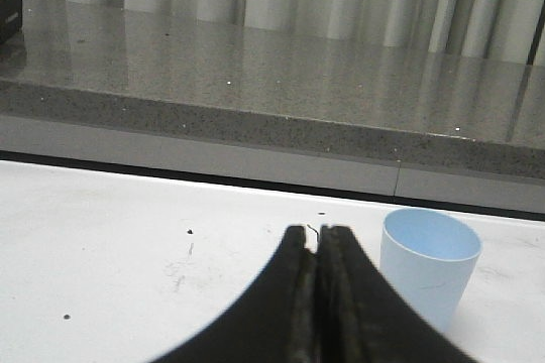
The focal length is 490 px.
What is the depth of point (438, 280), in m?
0.36
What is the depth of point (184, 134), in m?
0.57
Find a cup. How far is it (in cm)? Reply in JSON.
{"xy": [428, 267], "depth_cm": 35.2}
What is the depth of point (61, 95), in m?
0.56
